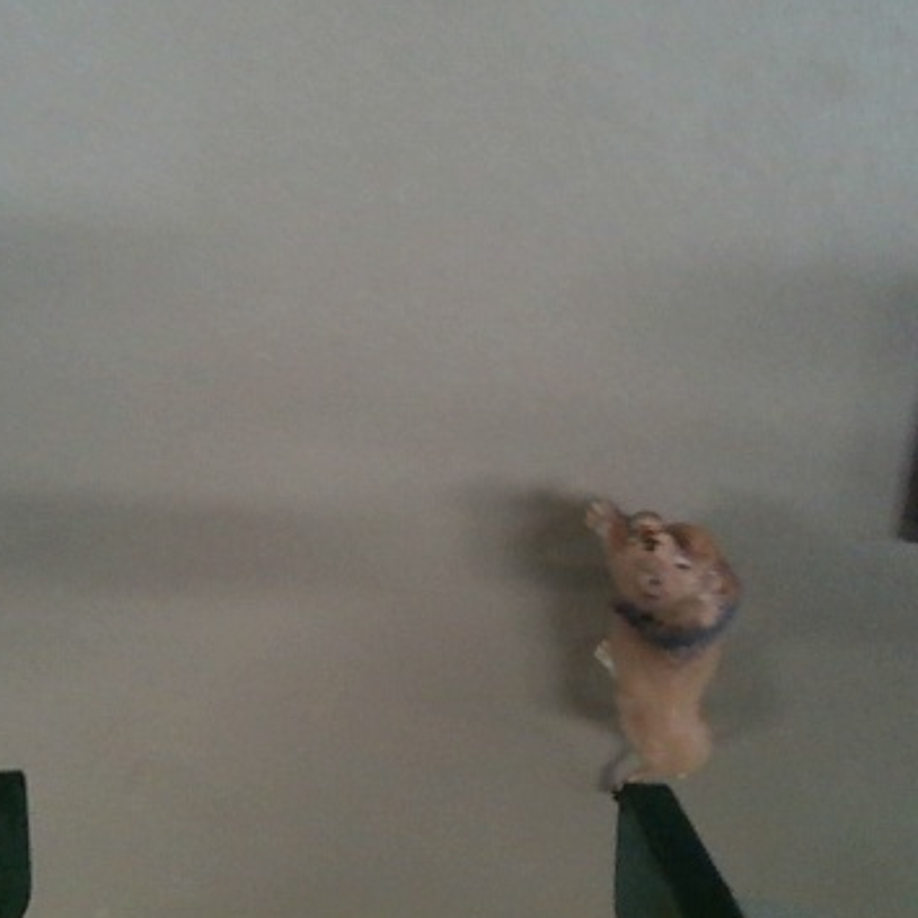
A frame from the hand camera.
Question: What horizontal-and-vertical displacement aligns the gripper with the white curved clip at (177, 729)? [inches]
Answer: I don't see a white curved clip.

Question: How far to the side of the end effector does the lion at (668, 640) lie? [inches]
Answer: Just about 3.4 in right.

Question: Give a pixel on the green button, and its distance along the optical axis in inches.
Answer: I can't find the green button in this picture.

